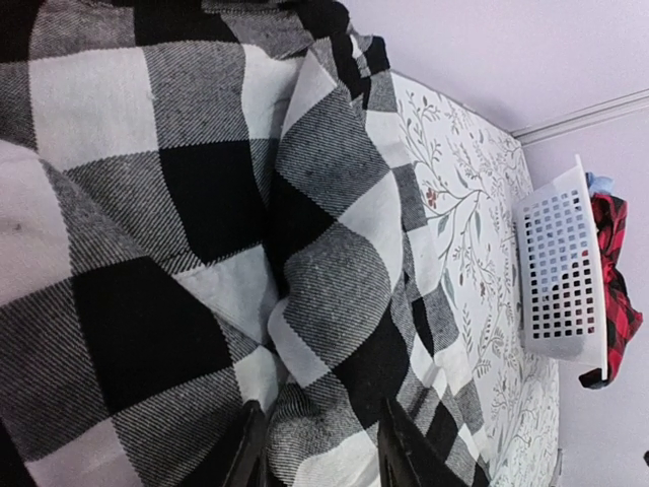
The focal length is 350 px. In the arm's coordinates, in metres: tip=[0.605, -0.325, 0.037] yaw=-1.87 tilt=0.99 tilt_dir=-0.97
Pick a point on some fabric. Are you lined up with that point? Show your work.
Fabric: pixel (217, 237)
Going straight down, the gripper lands at: (312, 411)
Error right in the image ≈ -0.024 m
Error up in the image ≈ 0.054 m
Image right, in the arm's axes = (cos(yaw), sin(yaw)) = (cos(-1.87), sin(-1.87)) = (-0.295, -0.956)
Image up, in the arm's axes = (-sin(yaw), cos(yaw)) = (0.956, -0.295)
Move = error right * image right + error up * image up = -0.024 * (-0.295, -0.956) + 0.054 * (0.956, -0.295) = (0.059, 0.007) m
Goal = tip + move = (0.605, -0.325) + (0.059, 0.007) = (0.664, -0.318) m
Length of the move = sqrt(0.059^2 + 0.007^2) = 0.059 m
Lined up (within 0.02 m)? 0.059 >= 0.02, so no
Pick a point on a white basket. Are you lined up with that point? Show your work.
White basket: pixel (564, 306)
Going straight down, the gripper lands at: (312, 411)
Error right in the image ≈ 0.339 m
Error up in the image ≈ 0.034 m
Image right, in the arm's axes = (cos(yaw), sin(yaw)) = (cos(-1.87), sin(-1.87)) = (-0.295, -0.956)
Image up, in the arm's axes = (-sin(yaw), cos(yaw)) = (0.956, -0.295)
Move = error right * image right + error up * image up = 0.339 * (-0.295, -0.956) + 0.034 * (0.956, -0.295) = (-0.068, -0.334) m
Goal = tip + move = (0.605, -0.325) + (-0.068, -0.334) = (0.537, -0.659) m
Length of the move = sqrt((-0.068)^2 + (-0.334)^2) = 0.341 m
Lined up (within 0.02 m)? 0.341 >= 0.02, so no
